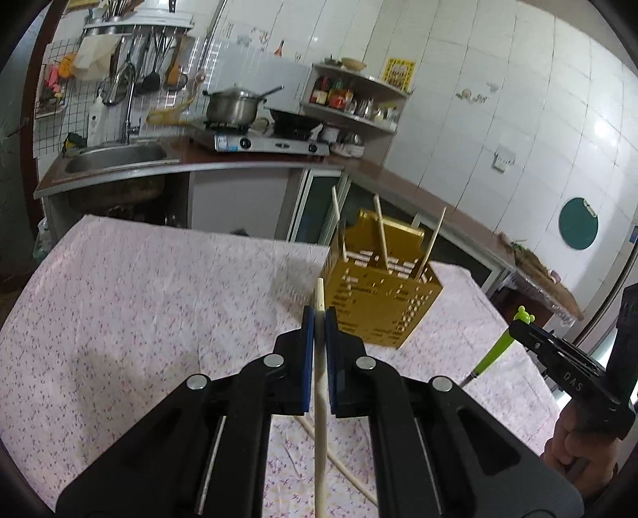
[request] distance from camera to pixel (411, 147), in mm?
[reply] 1635 millimetres.
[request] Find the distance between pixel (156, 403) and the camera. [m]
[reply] 0.18 metres.
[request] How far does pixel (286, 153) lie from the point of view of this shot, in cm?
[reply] 119 centimetres.
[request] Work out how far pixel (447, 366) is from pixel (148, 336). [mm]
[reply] 451 millimetres.
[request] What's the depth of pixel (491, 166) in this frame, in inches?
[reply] 50 inches.
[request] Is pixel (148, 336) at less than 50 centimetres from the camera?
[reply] Yes.
